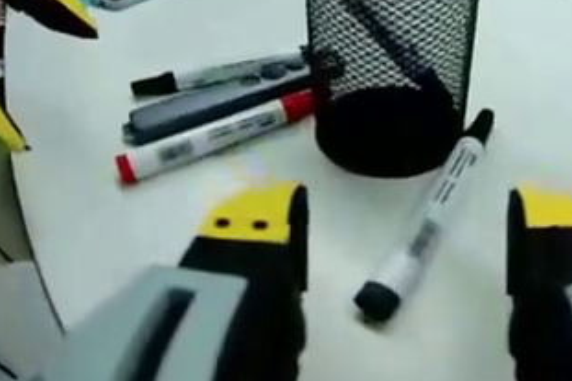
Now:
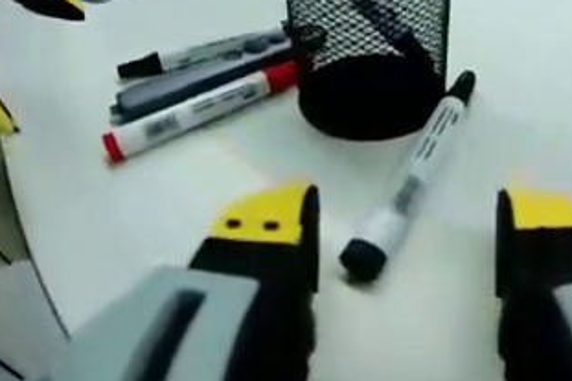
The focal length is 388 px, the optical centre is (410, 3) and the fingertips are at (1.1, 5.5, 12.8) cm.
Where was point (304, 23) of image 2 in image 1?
[324, 50]
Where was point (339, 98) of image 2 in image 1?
[356, 130]
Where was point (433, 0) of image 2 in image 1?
[456, 42]
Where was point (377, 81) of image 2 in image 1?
[395, 115]
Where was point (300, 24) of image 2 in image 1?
[320, 52]
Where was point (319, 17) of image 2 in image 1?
[340, 47]
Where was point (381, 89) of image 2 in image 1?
[399, 123]
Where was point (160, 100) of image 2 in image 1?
[175, 123]
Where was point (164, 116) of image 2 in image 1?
[179, 141]
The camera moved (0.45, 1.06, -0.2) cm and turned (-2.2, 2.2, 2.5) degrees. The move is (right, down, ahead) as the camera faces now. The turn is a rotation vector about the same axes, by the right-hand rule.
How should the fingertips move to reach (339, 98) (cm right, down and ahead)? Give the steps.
In image 1: (356, 130)
Lens distortion: too large to triangulate
Depth by eye ≈ 16.5 cm
Right of the camera ≈ -3.1 cm
Down from the camera ≈ 4.2 cm
Offset = (right, down, depth) − fingertips = (-3.1, 4.2, 16.5) − (1.1, 5.5, 12.8) = (-4.2, -1.3, 3.7) cm
Is that point where the fingertips would close? no
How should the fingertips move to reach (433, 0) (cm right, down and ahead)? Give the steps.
In image 1: (456, 42)
Lens distortion: small
Corrected for the turn = (456, 42) rotated by (2.2, -2.2, -2.5) degrees = (442, 25)
Shift in y = 25 − 0 = 25 px
Pixels from centre = 25 − 3 = 22 px
Depth = (focal length × move down − pixels from centre × move ahead) / shift = (388 × 1.06 − 22 × (-0.2)) / 25 = (411.28 − (-4.4)) / 25 = 415.68 / 25 = 16.6 cm
Right of the camera = (x − centre x) × depth / focal length = (433 − 410) × 16.6 / 388 = 1.0 cm
Down from the camera = (y − centre y) × depth / focal length = (0 − 3) × 16.6 / 388 = -0.1 cm
Offset = (right, down, depth) − fingertips = (1.0, -0.1, 16.6) − (1.1, 5.5, 12.8) = (-0.1, -5.6, 3.8) cm
Is that point where the fingertips would close? no
